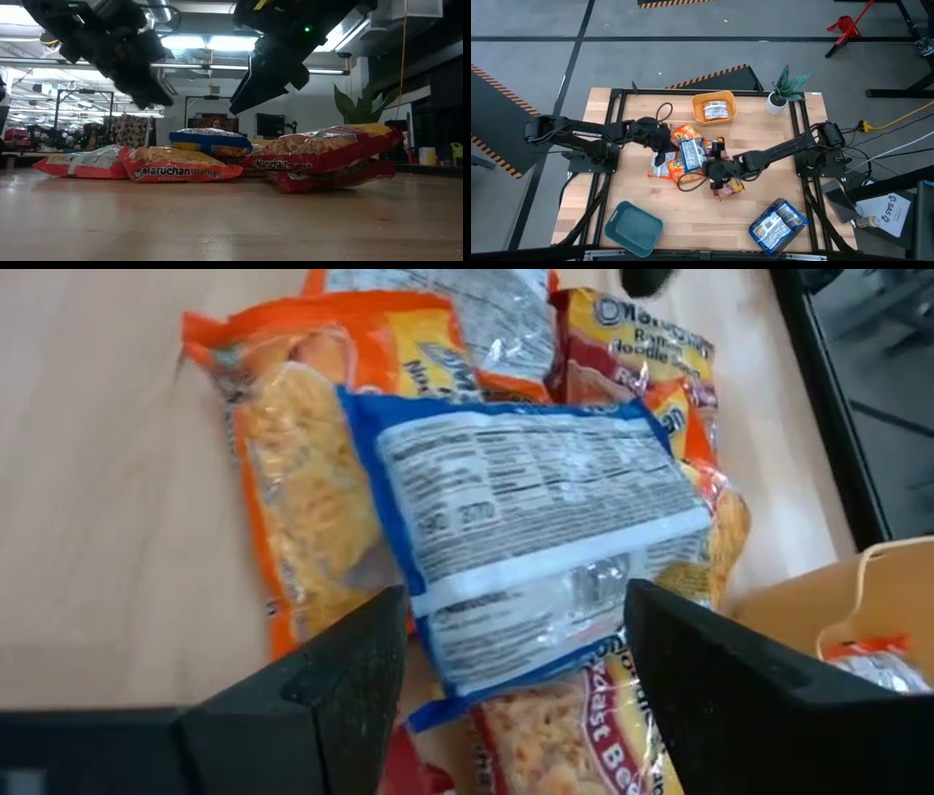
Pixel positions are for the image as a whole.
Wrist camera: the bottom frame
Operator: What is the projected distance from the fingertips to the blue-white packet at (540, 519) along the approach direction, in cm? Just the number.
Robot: 5.7
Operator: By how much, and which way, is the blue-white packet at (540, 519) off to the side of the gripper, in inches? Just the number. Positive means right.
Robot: +0.6
